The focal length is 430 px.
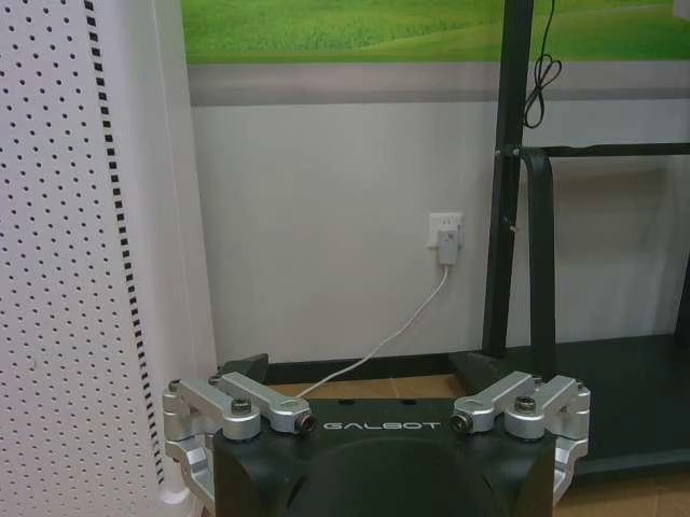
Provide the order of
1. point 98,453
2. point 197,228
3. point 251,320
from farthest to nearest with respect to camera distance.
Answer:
point 251,320
point 197,228
point 98,453

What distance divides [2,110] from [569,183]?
108.4 cm

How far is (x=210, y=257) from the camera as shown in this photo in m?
1.000

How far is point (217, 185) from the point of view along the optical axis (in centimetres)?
96.0

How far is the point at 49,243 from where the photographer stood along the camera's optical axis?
452 mm

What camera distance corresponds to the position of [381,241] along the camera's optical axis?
1.031m

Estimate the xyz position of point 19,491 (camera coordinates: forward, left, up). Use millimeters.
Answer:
(525, 408, -281)

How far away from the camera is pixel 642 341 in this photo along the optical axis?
1097 millimetres

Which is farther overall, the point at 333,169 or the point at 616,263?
the point at 616,263

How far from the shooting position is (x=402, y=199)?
39.71 inches

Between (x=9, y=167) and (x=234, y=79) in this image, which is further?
(x=234, y=79)

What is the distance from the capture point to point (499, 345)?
0.981 m

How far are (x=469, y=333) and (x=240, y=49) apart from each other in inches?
34.26

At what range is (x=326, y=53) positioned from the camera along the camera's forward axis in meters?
0.909

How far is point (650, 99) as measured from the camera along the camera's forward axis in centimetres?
100.1

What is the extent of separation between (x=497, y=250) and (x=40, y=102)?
2.677 ft

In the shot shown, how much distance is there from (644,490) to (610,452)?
0.112m

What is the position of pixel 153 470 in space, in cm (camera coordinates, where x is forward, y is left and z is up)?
(53.8, 24.7, -26.1)

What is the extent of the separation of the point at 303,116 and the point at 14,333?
0.678m

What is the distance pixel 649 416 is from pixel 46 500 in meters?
0.994

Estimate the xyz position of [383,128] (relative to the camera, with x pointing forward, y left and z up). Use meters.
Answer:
(0.962, -0.082, 0.312)

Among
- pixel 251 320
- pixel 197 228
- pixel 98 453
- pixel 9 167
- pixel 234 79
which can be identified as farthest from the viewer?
pixel 251 320

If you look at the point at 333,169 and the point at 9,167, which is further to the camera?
the point at 333,169
